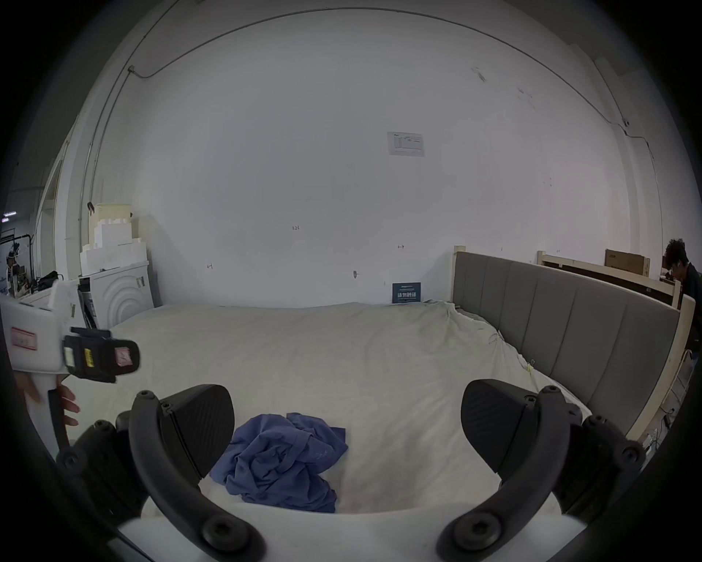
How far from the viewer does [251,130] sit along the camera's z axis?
1.01 m

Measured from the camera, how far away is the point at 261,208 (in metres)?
1.13

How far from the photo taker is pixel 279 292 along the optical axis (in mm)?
1231

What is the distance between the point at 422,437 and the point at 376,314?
2.314 feet

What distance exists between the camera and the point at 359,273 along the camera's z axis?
121.0 cm

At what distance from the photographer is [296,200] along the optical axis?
1.12 metres

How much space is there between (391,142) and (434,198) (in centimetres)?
42.2

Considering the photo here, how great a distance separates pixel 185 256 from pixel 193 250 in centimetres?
9.6

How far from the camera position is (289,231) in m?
1.16

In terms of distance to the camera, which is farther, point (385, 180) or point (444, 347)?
point (385, 180)

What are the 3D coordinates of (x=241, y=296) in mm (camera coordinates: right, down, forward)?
(-718, 100, 1237)

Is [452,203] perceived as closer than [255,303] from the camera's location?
Yes

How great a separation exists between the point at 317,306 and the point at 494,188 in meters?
1.40

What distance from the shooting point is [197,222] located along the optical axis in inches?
44.68

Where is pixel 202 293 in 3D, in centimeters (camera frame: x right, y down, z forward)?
(-105.4, 8.5, 123.5)

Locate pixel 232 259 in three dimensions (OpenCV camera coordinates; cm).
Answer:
(-75.8, -14.1, 119.1)

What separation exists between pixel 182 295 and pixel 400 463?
168.7 centimetres

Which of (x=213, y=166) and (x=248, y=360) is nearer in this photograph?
(x=248, y=360)

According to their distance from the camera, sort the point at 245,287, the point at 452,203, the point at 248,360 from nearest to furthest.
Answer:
the point at 248,360
the point at 452,203
the point at 245,287

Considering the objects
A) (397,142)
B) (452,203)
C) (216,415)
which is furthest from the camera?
(452,203)

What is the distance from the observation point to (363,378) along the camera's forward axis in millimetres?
540

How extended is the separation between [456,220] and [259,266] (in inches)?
48.88

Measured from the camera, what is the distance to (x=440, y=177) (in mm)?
1089
